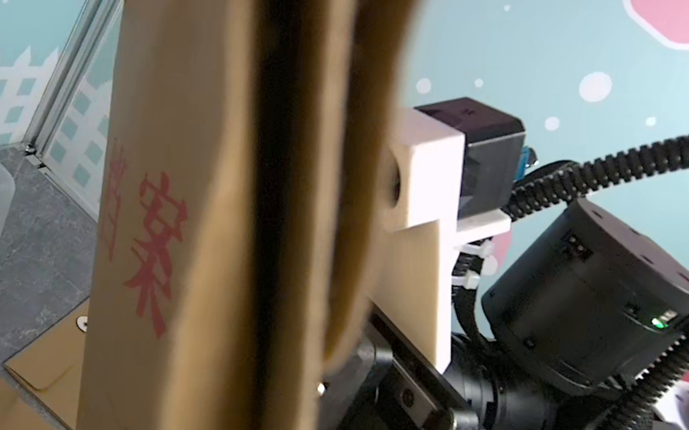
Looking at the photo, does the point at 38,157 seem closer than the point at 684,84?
No

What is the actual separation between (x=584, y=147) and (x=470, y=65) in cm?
16.1

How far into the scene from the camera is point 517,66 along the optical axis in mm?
700

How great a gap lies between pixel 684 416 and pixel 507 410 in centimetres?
18.4

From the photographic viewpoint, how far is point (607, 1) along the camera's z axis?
2.206ft

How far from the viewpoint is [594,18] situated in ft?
2.224

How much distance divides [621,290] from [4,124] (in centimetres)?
81.6

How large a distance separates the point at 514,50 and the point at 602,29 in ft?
0.285

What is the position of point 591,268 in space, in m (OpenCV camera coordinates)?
(0.091, 0.020, 0.229)

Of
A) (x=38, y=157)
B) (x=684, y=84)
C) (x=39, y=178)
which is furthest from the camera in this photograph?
(x=38, y=157)

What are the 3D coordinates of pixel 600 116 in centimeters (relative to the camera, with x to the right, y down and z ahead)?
(28.2, -10.5, 70.1)

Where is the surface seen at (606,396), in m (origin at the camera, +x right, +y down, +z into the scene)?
(0.105, 0.072, 0.246)

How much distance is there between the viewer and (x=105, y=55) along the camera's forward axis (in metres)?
0.776

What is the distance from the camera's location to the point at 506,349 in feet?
0.817

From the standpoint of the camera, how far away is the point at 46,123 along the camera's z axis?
78.9 cm

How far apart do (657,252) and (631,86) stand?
1.674ft

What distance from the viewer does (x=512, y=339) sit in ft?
0.807

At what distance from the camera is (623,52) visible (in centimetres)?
68.2

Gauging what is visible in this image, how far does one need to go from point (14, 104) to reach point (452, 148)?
0.778 meters

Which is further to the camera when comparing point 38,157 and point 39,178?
point 38,157

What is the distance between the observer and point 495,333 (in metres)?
0.252

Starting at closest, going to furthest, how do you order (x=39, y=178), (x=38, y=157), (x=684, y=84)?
(x=684, y=84)
(x=39, y=178)
(x=38, y=157)
